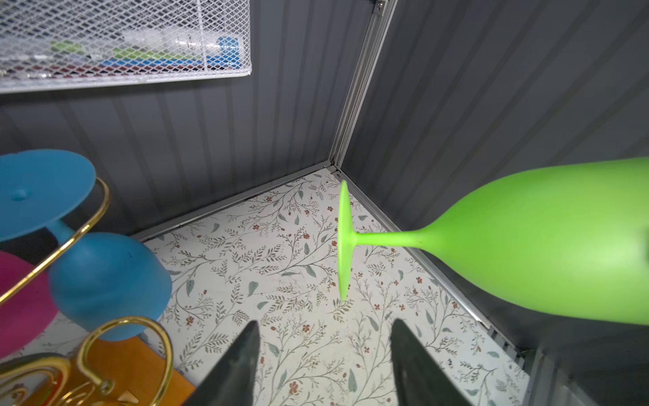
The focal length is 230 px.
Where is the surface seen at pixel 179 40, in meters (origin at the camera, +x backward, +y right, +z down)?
(-0.266, -0.170, -0.178)

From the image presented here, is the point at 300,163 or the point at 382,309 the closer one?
the point at 382,309

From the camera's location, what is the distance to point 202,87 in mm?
399

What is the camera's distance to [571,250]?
9.7 cm

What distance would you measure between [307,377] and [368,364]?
0.119 metres

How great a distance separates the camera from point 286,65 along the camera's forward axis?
47.4 centimetres

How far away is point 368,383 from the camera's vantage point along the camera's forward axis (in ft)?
1.365

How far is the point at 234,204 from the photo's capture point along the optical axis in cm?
58.8

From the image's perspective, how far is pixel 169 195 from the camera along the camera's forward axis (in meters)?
0.494

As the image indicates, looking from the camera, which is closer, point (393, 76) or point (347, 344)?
point (347, 344)

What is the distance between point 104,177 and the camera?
15.36 inches

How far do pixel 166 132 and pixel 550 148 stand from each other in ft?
2.250

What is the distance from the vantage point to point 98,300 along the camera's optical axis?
0.192 meters

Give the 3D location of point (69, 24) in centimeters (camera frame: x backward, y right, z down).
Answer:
(-22.1, -24.8, -16.2)

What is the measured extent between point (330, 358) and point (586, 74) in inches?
23.83

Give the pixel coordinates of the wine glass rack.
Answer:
[82,230]

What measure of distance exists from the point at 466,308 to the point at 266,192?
22.97 inches

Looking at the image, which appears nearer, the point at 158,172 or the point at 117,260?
the point at 117,260
